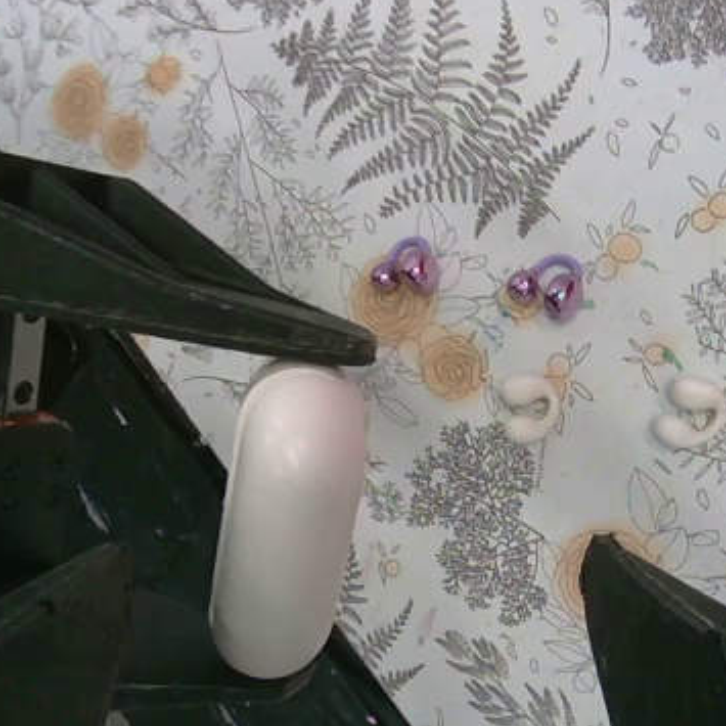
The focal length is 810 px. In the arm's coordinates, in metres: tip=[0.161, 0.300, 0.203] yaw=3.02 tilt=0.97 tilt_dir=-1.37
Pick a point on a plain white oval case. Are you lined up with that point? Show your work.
Plain white oval case: at (297, 467)
Going straight down, the gripper lands at: (564, 515)
Error right in the image ≈ -0.006 m
Error up in the image ≈ 0.016 m
Image right, in the arm's axes = (cos(yaw), sin(yaw)) = (cos(3.02), sin(3.02)) = (-0.993, 0.121)
Image up, in the arm's axes = (-sin(yaw), cos(yaw)) = (-0.121, -0.993)
Move = error right × image right + error up × image up = -0.006 × (-0.993, 0.121) + 0.016 × (-0.121, -0.993) = (0.004, -0.017) m
Target = tip + move = (0.161, 0.300) + (0.004, -0.017) = (0.165, 0.283) m
Distance to move = √(0.004² + (-0.017)²) = 0.017 m
Lined up (within 0.02 m)? 0.017 < 0.02, so yes
